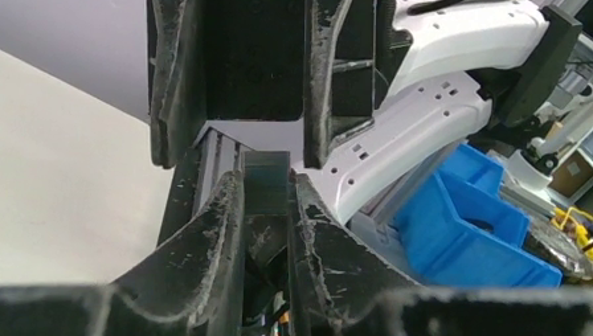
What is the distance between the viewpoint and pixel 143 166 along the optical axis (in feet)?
2.228

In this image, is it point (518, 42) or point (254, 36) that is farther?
point (518, 42)

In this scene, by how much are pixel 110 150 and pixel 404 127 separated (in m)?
0.350

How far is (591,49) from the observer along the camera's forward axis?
82.1 cm

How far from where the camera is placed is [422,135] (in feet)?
1.698

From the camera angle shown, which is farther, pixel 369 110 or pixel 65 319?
pixel 369 110

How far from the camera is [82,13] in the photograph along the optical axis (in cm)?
72.1

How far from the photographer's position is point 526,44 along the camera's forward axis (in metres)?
0.471

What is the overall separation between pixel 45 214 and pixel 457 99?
39.6 centimetres

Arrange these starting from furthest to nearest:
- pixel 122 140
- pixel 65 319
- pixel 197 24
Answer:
pixel 122 140 → pixel 197 24 → pixel 65 319

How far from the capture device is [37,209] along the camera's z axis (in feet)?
1.751

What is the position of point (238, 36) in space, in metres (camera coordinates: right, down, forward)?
(-0.022, -0.051, 0.216)

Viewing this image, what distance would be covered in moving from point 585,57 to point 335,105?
2.506ft

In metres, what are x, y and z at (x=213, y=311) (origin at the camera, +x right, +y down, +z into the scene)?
(-0.010, 0.017, 0.069)

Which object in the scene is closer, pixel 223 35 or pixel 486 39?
pixel 223 35

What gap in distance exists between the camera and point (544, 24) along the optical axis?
1.523 feet

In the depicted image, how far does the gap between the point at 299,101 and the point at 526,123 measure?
1.301 feet

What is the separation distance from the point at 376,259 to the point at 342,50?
13.2 centimetres

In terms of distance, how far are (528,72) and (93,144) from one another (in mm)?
468

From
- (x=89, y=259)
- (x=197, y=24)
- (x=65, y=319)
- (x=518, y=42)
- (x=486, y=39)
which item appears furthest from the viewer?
(x=89, y=259)

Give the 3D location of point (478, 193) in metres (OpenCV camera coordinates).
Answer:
(0.302, 0.041, 0.969)

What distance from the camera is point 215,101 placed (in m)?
0.222

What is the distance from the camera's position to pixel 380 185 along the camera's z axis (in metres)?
0.531
